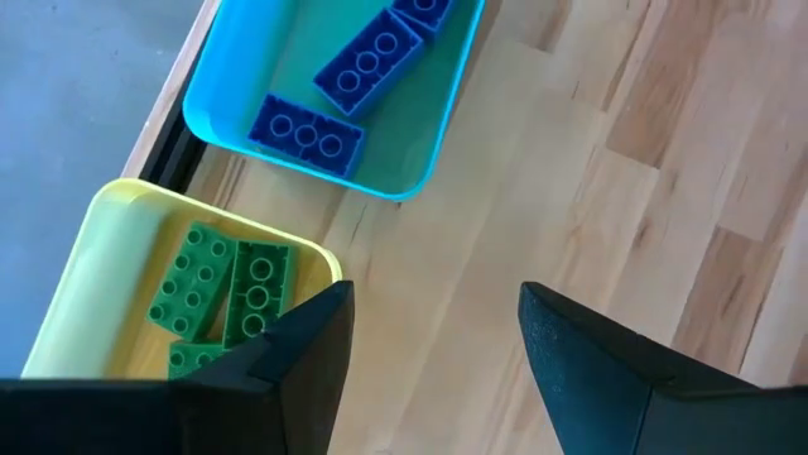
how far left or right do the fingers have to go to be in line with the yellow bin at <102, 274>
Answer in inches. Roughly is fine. 7 inches left.
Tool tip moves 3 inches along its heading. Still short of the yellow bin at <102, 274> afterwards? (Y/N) Y.
